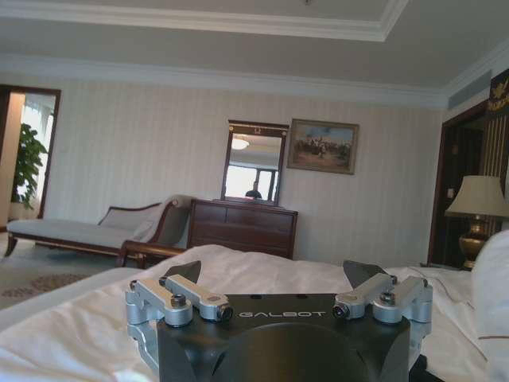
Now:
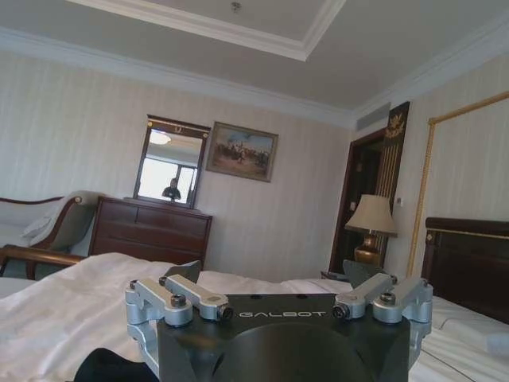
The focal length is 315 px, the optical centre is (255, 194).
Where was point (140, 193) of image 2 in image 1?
[227, 194]
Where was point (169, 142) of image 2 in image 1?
[249, 147]
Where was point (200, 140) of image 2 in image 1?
[280, 139]
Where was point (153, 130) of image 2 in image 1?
[234, 135]
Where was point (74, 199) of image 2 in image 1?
[171, 202]
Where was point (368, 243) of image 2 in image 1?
[476, 229]
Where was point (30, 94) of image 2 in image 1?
[130, 115]
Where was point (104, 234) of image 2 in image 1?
[198, 233]
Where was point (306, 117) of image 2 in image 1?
[388, 102]
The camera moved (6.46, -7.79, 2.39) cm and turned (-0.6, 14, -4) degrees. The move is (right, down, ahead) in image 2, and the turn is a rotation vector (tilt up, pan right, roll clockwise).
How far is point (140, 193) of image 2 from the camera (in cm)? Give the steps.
Same point in image 1: (227, 194)
Lens distortion: small
Corrected for the turn = (227, 194) rotated by (0.6, -14, 4) degrees = (146, 186)
Parallax in y = 186 − 193 = -7 px, too small to triangulate
Estimated depth ≈ 354.8 cm
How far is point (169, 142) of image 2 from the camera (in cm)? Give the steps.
Same point in image 1: (249, 147)
Lens distortion: small
Corrected for the turn = (249, 147) rotated by (0.6, -14, 4) degrees = (174, 139)
Parallax in x = 174 − 169 = 5 px, too small to triangulate
Estimated depth ≈ 361.1 cm
